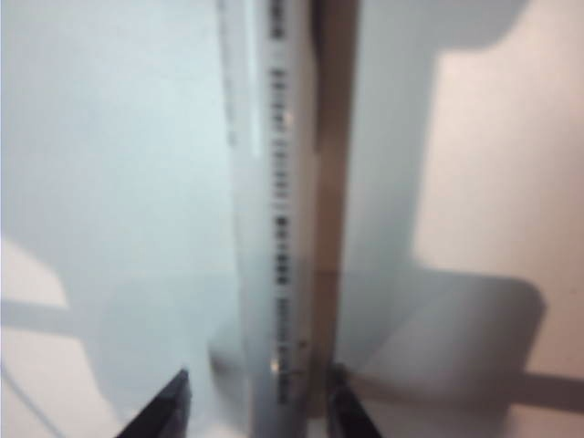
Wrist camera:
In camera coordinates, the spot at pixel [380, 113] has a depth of 7 cm.
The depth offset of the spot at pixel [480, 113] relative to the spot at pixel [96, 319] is -5 cm.
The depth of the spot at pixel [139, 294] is 10 cm.
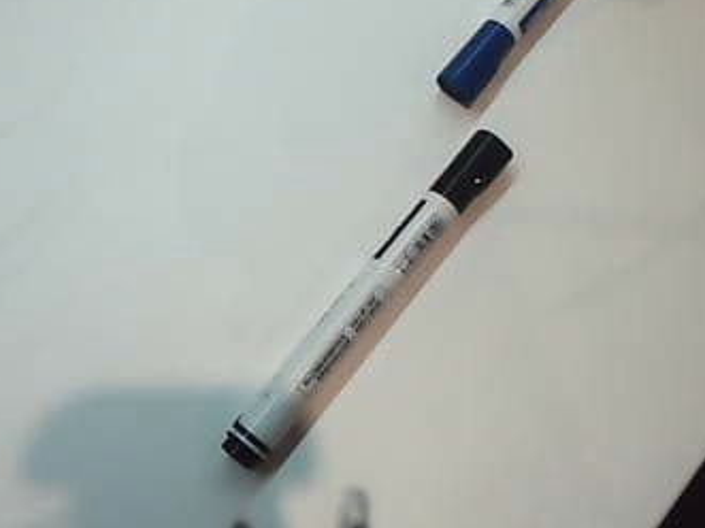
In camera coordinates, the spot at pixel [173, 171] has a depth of 36 cm.
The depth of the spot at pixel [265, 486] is 33 cm.
